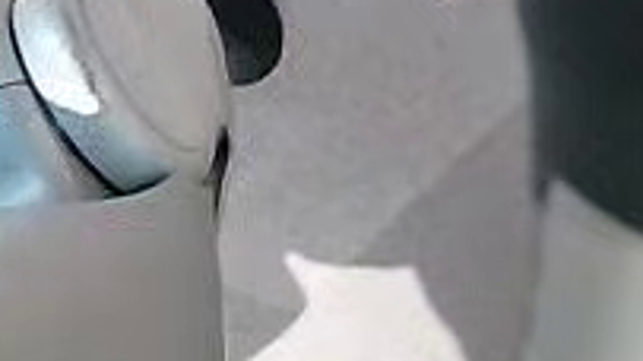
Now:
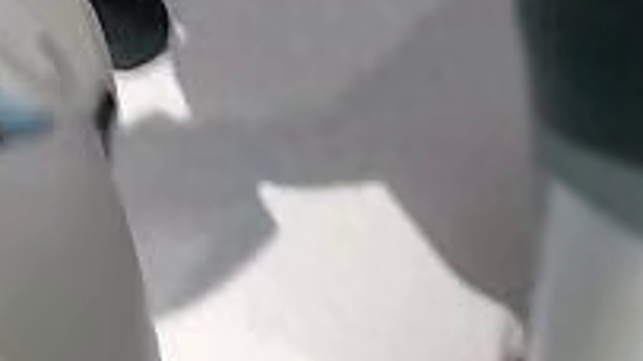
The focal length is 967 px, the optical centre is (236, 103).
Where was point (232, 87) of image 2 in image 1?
[347, 106]
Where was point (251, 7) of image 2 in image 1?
[375, 31]
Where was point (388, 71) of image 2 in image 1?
[511, 109]
